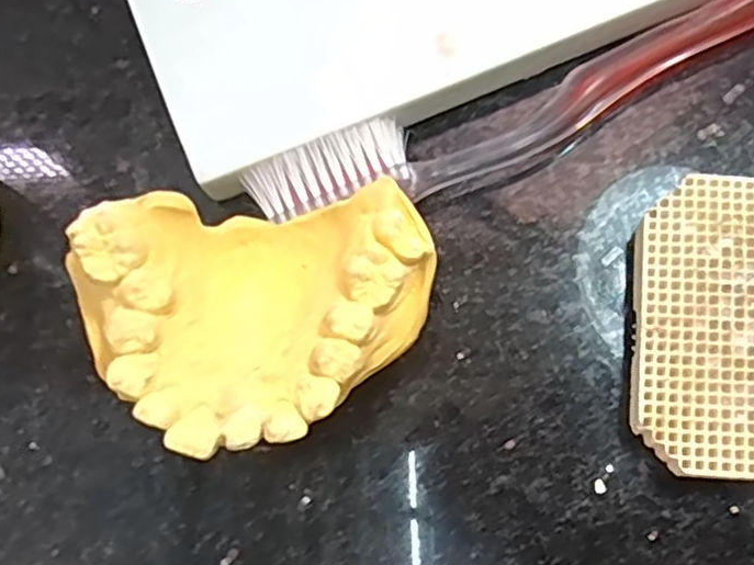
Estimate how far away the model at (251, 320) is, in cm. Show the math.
Edges: (65, 268), (437, 268)
True size ≈ 7.5 cm
Size in pixels = 437 − 65 = 372 px
Focal length ≈ 730 px
Depth = focal length × true size / size in pixels = 730 × 7.5 / 372 = 14.7 cm
